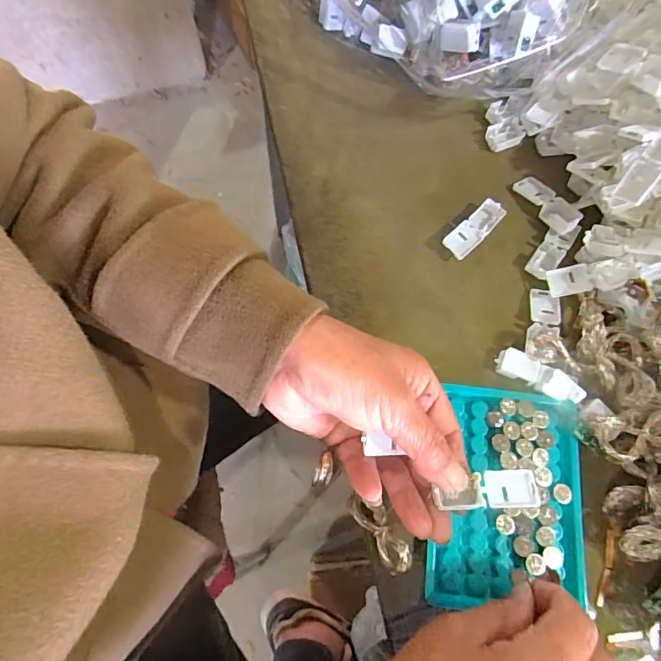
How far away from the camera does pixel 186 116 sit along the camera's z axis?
1.20 m

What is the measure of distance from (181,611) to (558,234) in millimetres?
431

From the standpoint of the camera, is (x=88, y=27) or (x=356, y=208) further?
(x=88, y=27)

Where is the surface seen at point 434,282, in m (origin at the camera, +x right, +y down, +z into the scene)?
(0.075, -0.034, 0.341)

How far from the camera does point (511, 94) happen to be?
1.202 feet

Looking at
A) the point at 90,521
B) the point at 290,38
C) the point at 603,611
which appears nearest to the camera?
the point at 90,521

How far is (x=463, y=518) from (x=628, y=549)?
3.70 inches

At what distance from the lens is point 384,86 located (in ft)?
1.27

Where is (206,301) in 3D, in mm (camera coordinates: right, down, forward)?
(-63, -14, 239)

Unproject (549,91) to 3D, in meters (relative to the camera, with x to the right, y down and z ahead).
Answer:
(0.166, -0.181, 0.360)

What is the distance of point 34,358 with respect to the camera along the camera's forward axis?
0.602 feet

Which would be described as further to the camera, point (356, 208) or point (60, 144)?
point (356, 208)

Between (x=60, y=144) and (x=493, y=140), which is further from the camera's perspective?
(x=493, y=140)

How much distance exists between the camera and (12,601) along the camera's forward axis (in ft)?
0.54

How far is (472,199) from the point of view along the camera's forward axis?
361 millimetres

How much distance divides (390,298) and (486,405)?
9.7 centimetres

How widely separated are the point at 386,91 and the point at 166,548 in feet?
1.26

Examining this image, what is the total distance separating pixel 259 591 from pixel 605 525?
725mm

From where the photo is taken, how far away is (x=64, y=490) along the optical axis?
0.643ft

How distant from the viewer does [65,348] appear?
19.7 cm

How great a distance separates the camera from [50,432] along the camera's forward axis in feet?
0.65

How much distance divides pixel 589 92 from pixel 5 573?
43.6 cm

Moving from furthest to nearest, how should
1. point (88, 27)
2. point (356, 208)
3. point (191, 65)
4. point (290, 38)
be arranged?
1. point (191, 65)
2. point (88, 27)
3. point (290, 38)
4. point (356, 208)
